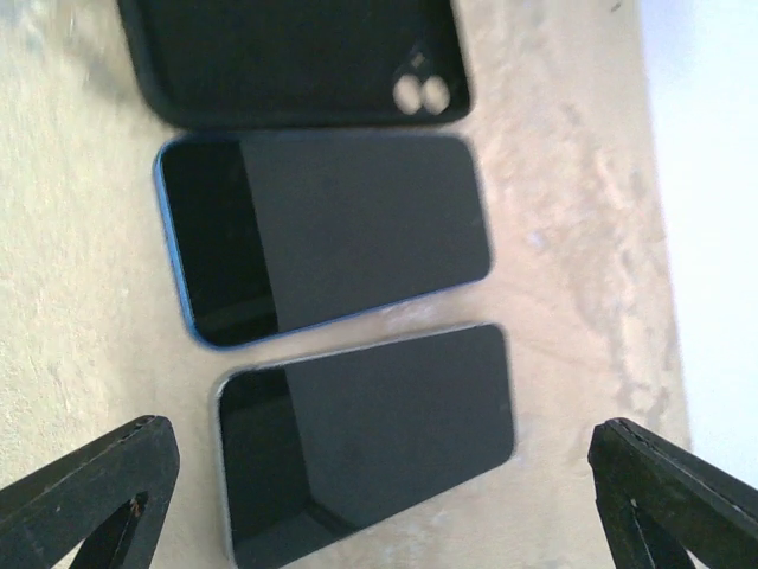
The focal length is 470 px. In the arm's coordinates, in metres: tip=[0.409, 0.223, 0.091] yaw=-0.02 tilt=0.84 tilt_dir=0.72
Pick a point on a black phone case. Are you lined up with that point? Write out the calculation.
Black phone case: at (219, 64)
Spot straight below the gripper: (239, 393)
Error right in the picture ≈ -0.009 m
Error up in the picture ≈ 0.112 m
Picture right, in the arm's axes = (cos(yaw), sin(yaw)) = (cos(-0.02), sin(-0.02)) = (1.000, -0.020)
Picture up, in the arm's axes = (-sin(yaw), cos(yaw)) = (0.020, 1.000)
Move = error right × picture right + error up × picture up = -0.009 × (1.000, -0.020) + 0.112 × (0.020, 1.000) = (-0.007, 0.112) m
New position = tip + move = (0.409, 0.223) + (-0.007, 0.112) = (0.402, 0.335) m
Distance to move = √((-0.007)² + 0.112²) = 0.112 m
Lined up (within 0.02 m)? 0.112 ≥ 0.02, so no
